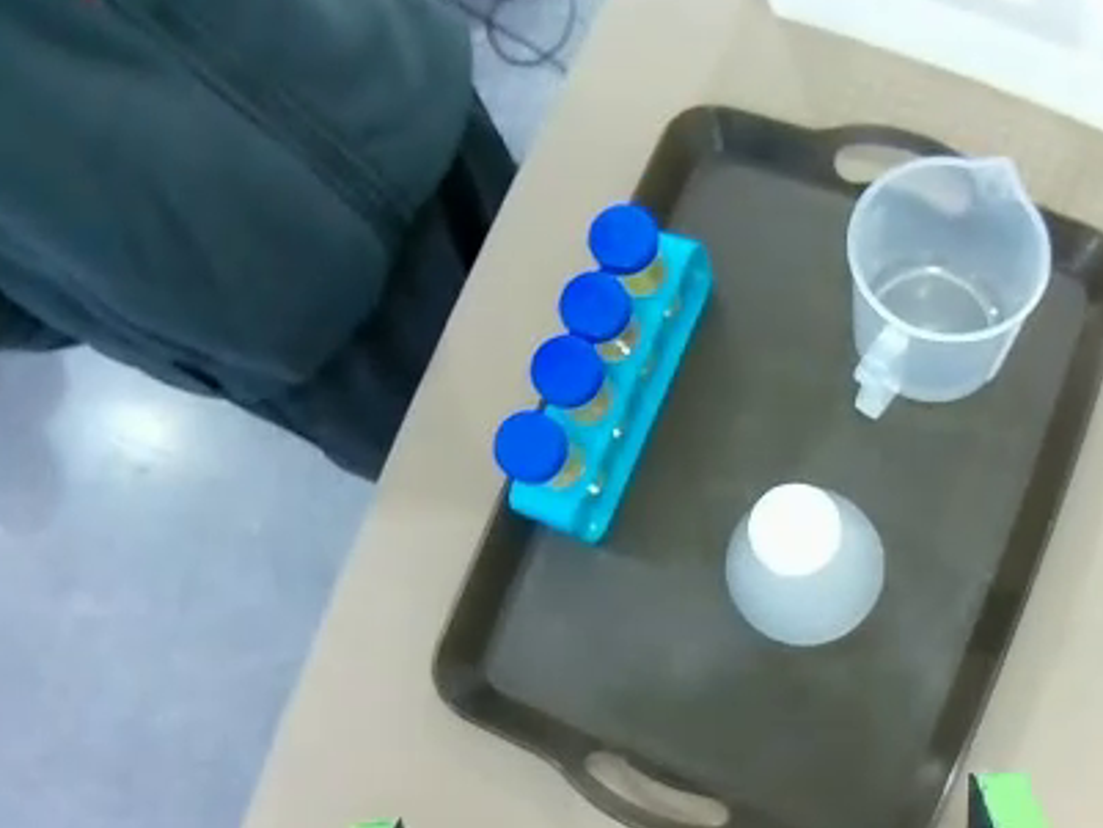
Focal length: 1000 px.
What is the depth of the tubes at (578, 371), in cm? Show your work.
Real size ≈ 3.3 cm
Edge pixels: (554, 405), (594, 349)
Apparent size = √((594 − 554)² + (405 − 349)²) = 69 px
Distance = focal length × real size / apparent size = 1000 × 3.3 / 69 = 47.8 cm
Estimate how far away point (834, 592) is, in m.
0.454
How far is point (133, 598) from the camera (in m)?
1.710
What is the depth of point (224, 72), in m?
0.483
